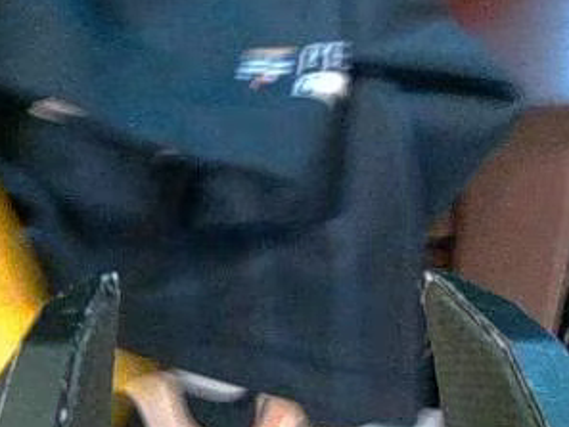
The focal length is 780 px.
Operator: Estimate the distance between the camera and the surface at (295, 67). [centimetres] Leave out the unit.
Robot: 22.4
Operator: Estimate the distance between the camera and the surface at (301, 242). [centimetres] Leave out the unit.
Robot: 22.6
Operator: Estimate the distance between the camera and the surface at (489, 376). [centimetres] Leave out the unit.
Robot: 9.3
